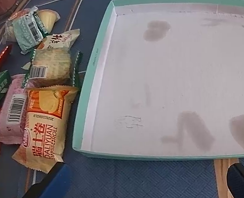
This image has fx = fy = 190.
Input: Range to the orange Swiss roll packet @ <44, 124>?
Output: 17.4 cm
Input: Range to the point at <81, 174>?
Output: 17.9 cm
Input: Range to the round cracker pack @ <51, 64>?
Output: 21.9 cm
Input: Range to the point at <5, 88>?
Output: 25.4 cm
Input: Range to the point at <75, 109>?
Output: 21.9 cm
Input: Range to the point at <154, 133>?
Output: 18.2 cm
